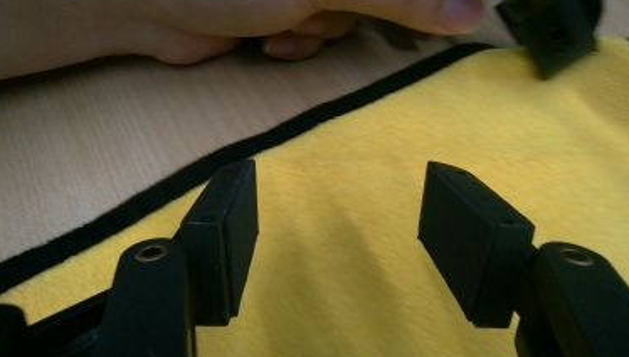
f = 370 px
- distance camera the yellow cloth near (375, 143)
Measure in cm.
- Roughly 15.2 cm.
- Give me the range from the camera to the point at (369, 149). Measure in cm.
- Roughly 15.1 cm.
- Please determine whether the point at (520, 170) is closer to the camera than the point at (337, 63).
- Yes.
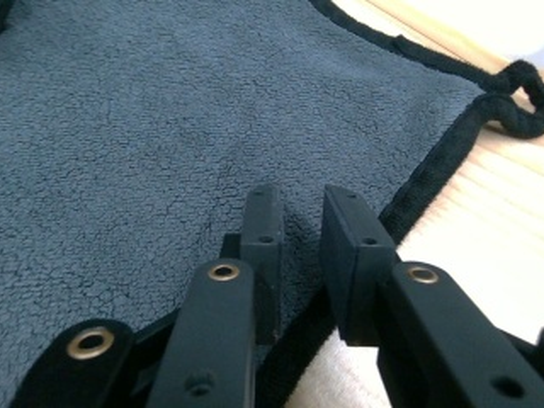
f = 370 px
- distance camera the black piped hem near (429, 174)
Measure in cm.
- Roughly 10.5 cm.
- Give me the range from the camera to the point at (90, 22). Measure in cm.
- Roughly 14.0 cm.
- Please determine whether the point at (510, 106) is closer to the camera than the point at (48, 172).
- No.
